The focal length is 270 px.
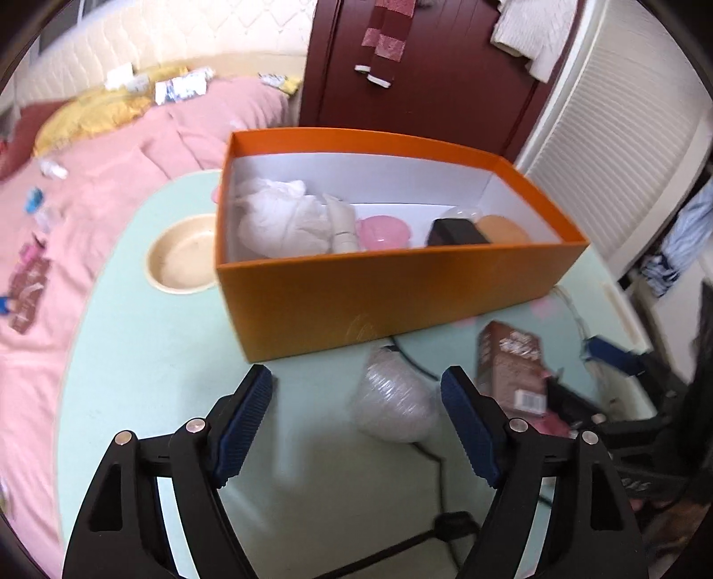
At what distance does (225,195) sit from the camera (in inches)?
4.26

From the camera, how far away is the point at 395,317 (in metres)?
0.132

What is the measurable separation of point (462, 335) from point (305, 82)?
0.867 metres

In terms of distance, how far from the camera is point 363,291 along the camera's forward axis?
107 mm

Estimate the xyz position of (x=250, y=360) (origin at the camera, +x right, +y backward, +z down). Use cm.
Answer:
(-5.0, -12.4, 3.0)

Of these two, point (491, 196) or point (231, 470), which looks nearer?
point (231, 470)

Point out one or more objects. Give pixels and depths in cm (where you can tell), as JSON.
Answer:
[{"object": "black cable", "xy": [427, 453]}, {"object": "cream bowl", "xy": [183, 254], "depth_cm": 17.6}, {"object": "brown card box", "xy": [510, 361], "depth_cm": 12.9}, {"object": "black block", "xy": [455, 232], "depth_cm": 17.1}, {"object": "tan disc", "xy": [504, 227], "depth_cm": 19.5}, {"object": "pink bed", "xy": [89, 178]}]

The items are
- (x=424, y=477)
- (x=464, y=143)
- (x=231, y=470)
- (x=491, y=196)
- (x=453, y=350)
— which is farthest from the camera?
(x=464, y=143)

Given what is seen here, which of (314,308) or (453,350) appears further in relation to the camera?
(453,350)

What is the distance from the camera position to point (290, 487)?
3.69 inches

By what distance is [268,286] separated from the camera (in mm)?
89

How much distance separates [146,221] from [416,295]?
21.5 cm

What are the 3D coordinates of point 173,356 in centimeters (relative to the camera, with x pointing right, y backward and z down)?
(-9.3, -11.8, 3.0)

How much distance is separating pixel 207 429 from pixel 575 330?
0.889 feet

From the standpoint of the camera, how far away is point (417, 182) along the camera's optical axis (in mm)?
220

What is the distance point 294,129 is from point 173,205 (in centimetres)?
12.5

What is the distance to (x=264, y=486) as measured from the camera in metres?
0.092

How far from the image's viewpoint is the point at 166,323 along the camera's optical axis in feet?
0.419
